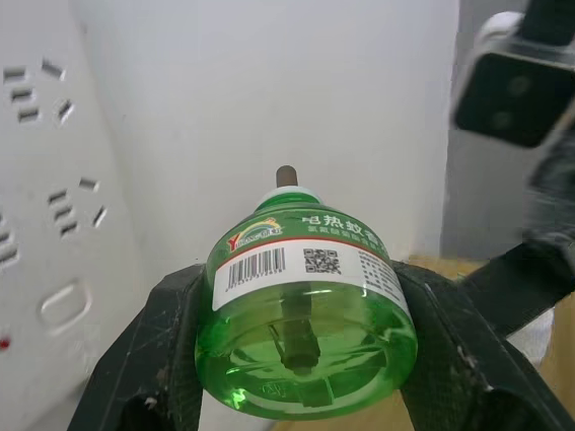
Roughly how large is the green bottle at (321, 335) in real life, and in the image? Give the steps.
True size ≈ 4.6 cm
Edge pixels: (212, 251), (391, 390)
Apparent size = √((391 − 212)² + (390 − 251)²) = 227 px
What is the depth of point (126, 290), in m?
0.17
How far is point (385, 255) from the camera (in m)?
0.09
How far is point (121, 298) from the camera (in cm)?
16.3
